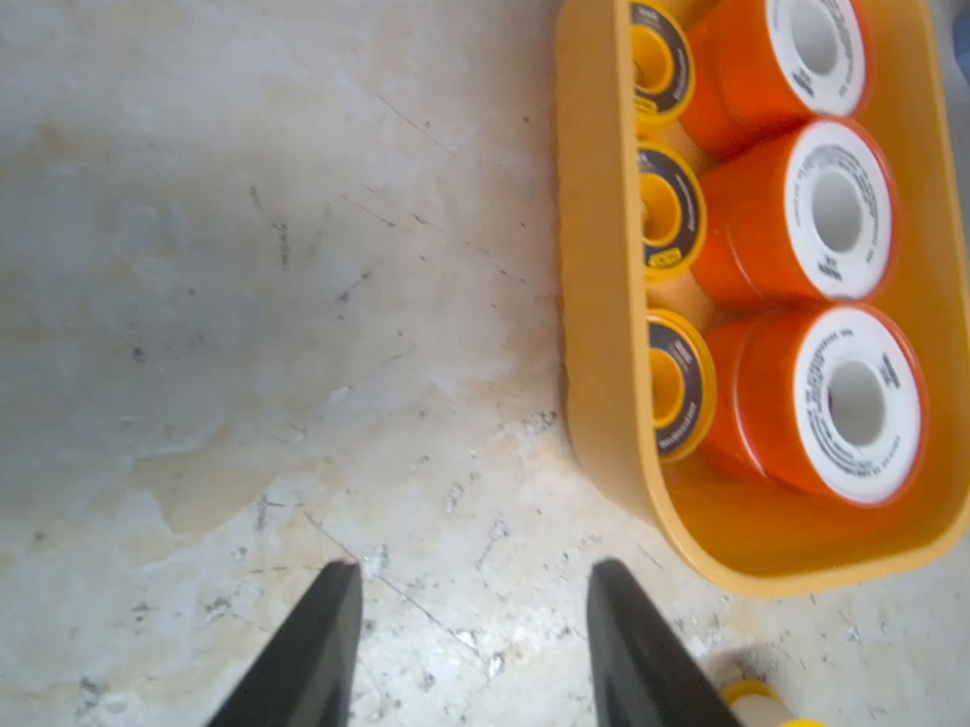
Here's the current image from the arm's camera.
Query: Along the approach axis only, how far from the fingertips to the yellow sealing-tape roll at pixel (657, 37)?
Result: About 0.188 meters.
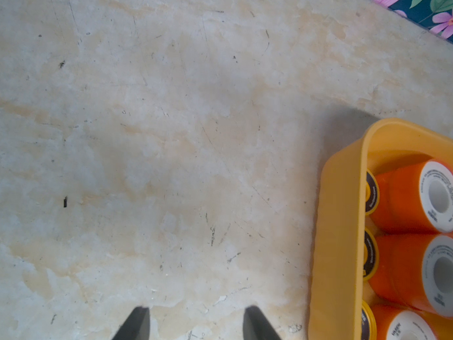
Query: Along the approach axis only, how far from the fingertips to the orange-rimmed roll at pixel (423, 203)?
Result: About 0.122 meters.
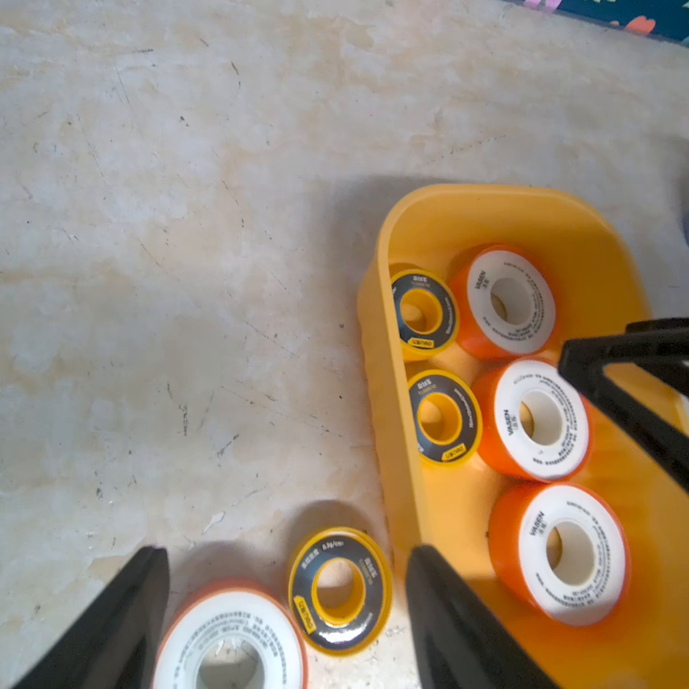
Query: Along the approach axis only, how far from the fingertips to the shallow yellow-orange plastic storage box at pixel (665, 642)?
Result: About 0.042 meters.
